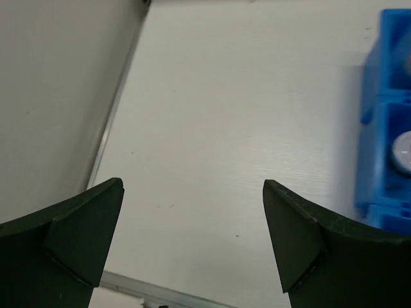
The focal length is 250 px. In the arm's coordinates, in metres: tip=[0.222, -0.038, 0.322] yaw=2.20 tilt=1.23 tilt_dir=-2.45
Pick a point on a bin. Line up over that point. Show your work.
Bin: pixel (386, 122)
Going straight down, the gripper lands at: (229, 225)
Offset right in the image ≈ 0.222 m
Offset up in the image ≈ 0.122 m
Image right, in the arm's axes = (cos(yaw), sin(yaw)) = (cos(2.20), sin(2.20)) = (-0.589, 0.808)
Image up, in the arm's axes = (-sin(yaw), cos(yaw)) = (-0.808, -0.589)
Move = offset right × image right + offset up × image up = 0.222 × (-0.589, 0.808) + 0.122 × (-0.808, -0.589) = (-0.229, 0.108) m
Target = tip + move = (0.222, -0.038) + (-0.229, 0.108) = (-0.007, 0.070) m
Distance to move = √((-0.229)² + 0.108²) = 0.253 m
Lined up to begin with (within 0.02 m)? 0.253 ≥ 0.02, so no
